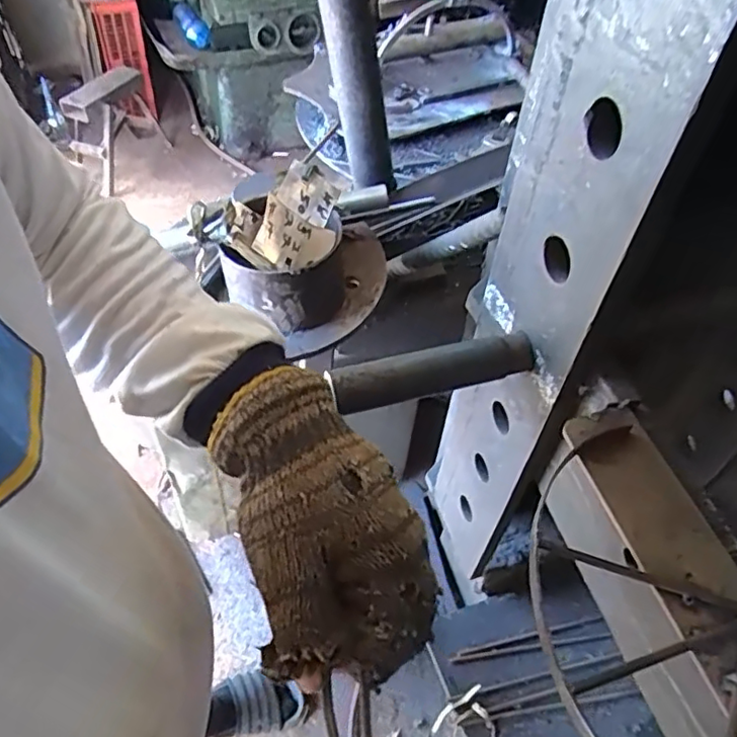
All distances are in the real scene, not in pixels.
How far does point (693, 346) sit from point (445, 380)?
0.288 m

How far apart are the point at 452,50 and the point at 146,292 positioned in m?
0.870

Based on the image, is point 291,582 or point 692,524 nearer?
point 291,582

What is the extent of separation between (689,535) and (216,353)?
28.4 cm

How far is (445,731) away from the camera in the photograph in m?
0.805

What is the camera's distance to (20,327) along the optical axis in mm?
247

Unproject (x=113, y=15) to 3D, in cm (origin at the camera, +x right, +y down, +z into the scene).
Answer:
(-92.6, -128.4, 224.8)

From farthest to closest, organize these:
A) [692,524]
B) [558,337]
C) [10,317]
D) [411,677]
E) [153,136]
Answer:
[153,136] → [411,677] → [558,337] → [692,524] → [10,317]

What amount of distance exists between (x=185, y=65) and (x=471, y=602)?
6.423ft

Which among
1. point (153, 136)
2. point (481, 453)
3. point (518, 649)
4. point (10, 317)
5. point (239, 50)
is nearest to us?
point (10, 317)

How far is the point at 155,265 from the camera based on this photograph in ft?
1.187

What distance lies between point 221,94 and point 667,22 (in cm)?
232.1

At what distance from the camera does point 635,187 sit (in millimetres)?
337

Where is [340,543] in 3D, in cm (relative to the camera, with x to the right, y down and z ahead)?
(-1.3, 8.3, 29.5)

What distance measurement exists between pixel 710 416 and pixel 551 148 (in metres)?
0.525

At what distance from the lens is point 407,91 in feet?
3.226

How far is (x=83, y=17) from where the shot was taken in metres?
2.321

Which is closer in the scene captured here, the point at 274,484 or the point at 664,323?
the point at 274,484

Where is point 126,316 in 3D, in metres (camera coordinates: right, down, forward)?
(-0.137, -0.029, 0.348)

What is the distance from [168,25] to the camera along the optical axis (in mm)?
2206

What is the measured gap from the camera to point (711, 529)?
13.94 inches

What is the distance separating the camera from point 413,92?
98.9 centimetres

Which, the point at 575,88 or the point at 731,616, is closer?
the point at 731,616
